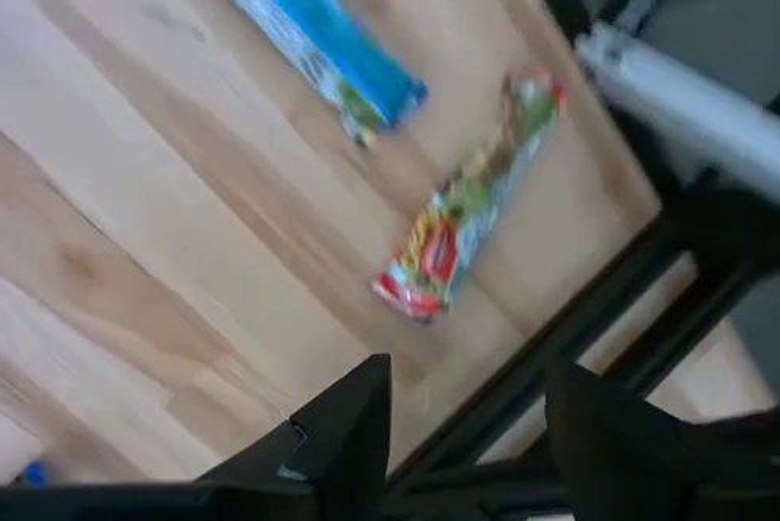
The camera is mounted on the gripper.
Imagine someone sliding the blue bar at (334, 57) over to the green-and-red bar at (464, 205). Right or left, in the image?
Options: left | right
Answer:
right
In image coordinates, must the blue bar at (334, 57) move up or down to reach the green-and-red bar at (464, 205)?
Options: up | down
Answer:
down
